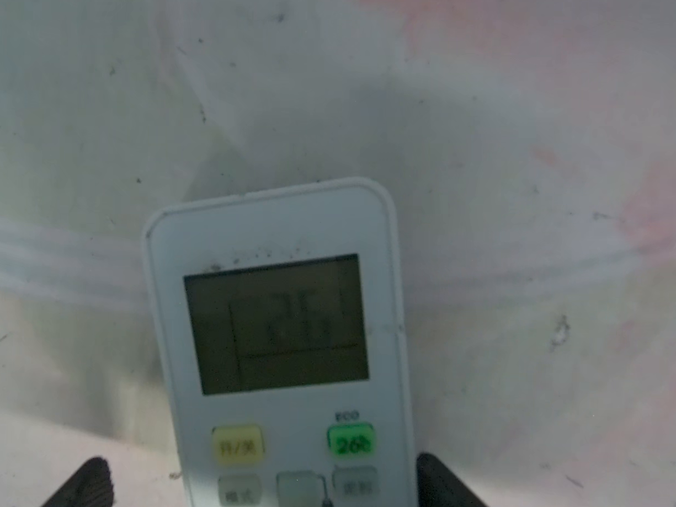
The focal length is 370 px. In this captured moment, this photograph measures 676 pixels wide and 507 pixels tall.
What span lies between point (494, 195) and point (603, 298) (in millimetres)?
36

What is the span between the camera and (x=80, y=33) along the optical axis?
82 mm

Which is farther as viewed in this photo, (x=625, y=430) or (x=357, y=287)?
(x=625, y=430)

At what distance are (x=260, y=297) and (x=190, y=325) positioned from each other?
0.017 m

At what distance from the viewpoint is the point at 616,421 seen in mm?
113

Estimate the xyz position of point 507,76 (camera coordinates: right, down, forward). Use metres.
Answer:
(0.037, -0.038, 0.097)

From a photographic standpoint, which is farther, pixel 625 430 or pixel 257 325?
pixel 625 430

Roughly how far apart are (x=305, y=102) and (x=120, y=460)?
0.107 metres

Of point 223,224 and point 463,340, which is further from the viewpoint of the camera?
point 463,340

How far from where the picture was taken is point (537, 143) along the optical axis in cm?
10.0

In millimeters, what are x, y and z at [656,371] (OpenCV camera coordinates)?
(76, 27, 112)

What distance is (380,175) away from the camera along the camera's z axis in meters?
0.097

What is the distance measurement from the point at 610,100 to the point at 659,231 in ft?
0.103

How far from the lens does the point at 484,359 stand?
10.6cm

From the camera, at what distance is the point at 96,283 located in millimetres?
90

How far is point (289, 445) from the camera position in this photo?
0.085 meters

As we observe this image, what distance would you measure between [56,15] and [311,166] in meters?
0.074

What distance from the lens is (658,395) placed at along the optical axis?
0.113 m

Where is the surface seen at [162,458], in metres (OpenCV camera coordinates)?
(-0.051, 0.056, 0.099)

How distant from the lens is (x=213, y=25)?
86 millimetres

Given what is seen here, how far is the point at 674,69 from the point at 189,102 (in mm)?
111
